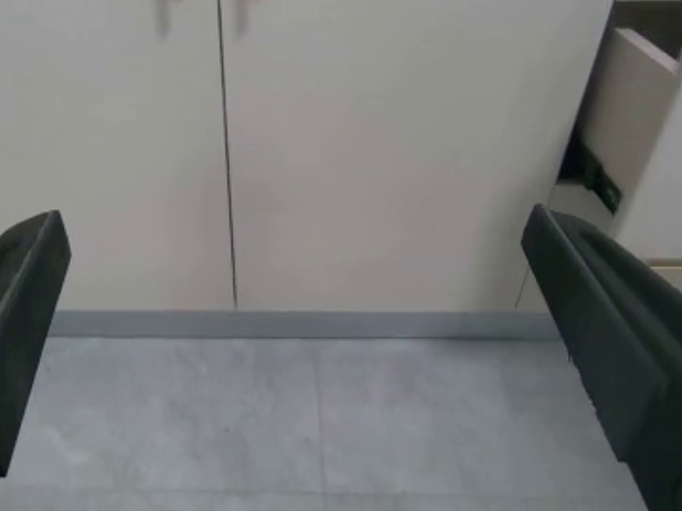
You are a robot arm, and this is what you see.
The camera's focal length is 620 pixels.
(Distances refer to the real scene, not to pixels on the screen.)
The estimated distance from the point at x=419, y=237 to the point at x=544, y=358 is 31.6 centimeters.
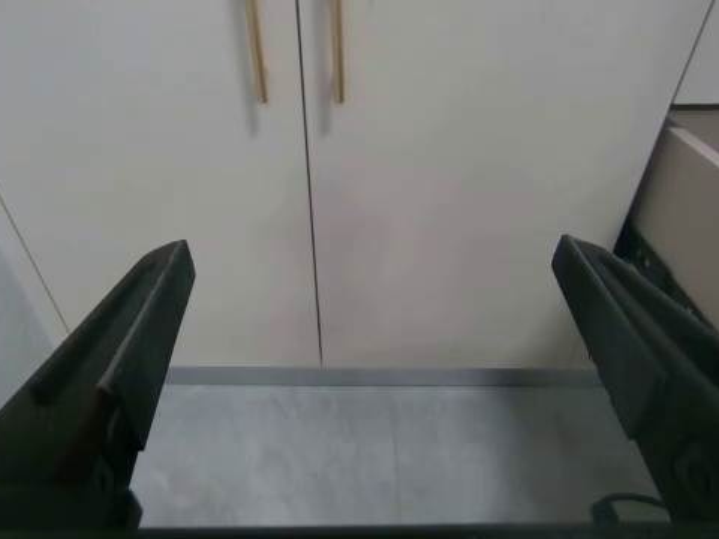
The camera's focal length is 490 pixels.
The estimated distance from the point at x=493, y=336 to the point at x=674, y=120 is 35.0 centimeters.
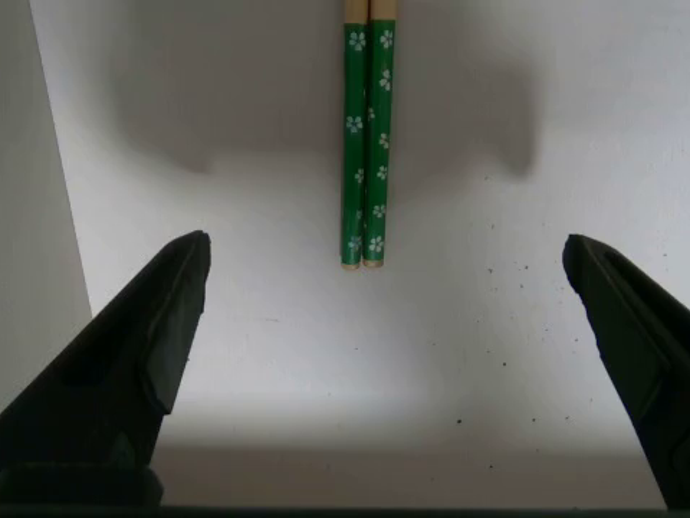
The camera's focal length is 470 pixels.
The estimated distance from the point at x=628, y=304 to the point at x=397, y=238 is 8.0 centimeters.
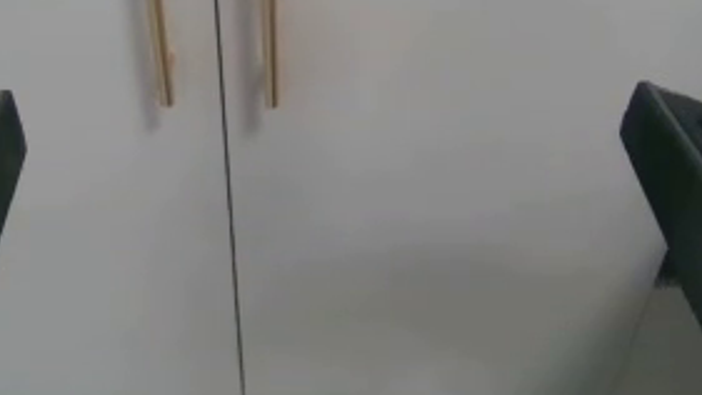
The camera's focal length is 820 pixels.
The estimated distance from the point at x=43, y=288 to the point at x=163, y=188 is 17.3 centimeters.
